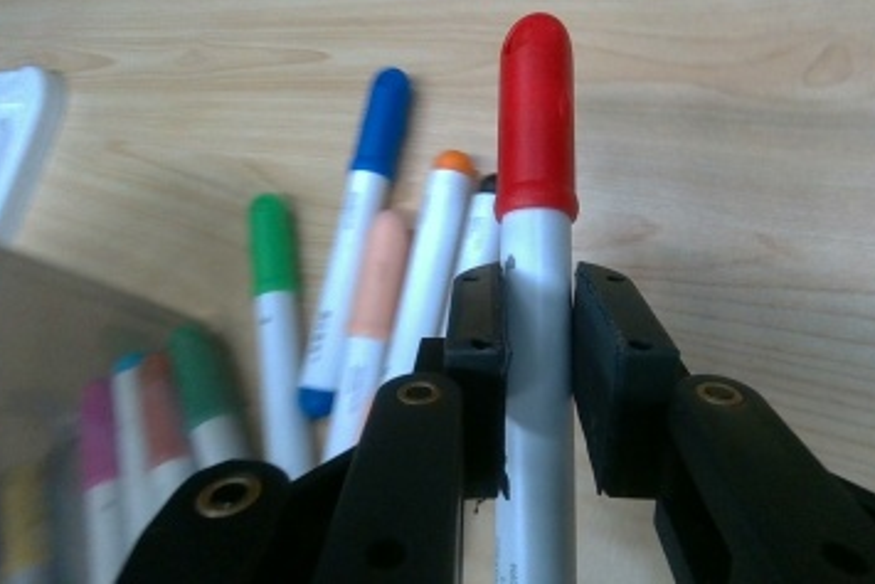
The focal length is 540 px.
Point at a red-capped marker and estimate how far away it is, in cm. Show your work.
Position in the image: (536, 225)
Edges: (506, 298), (570, 298)
Size in the image = 570 − 506 = 64 px
Actual size ≈ 1.2 cm
Depth = focal length × actual size ÷ size in the image = 540 × 1.2 ÷ 64 = 10.1 cm
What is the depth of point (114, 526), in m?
0.20
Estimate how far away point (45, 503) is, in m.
0.21
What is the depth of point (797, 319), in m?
0.14
